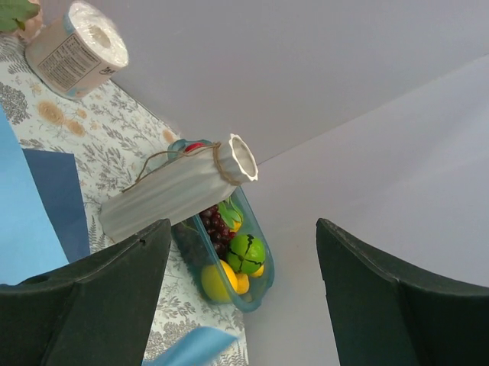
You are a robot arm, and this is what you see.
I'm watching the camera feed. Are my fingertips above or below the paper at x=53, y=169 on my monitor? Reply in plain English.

In the photo, the fingertips are below the paper at x=53, y=169.

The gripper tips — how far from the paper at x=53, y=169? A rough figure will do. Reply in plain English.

My estimate: 15 inches.

